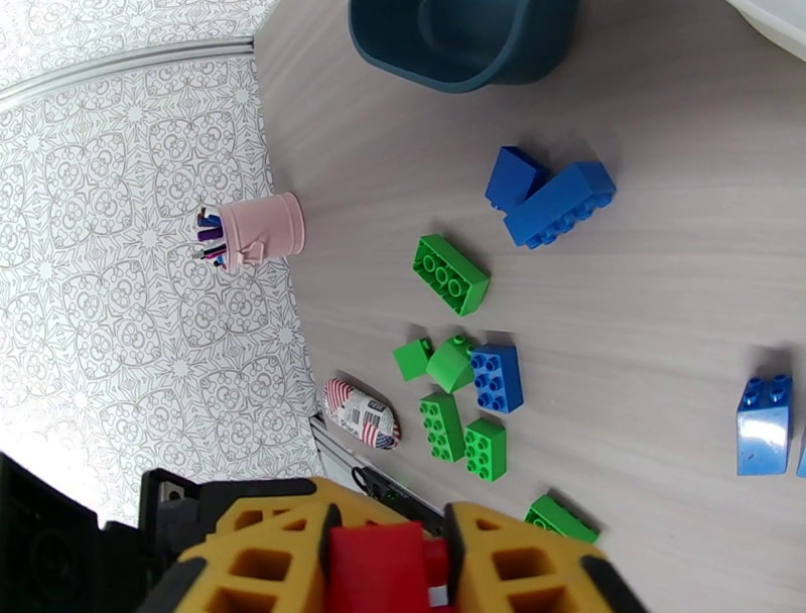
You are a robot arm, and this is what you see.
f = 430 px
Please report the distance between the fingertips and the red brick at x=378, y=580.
I estimate 2.2 cm.
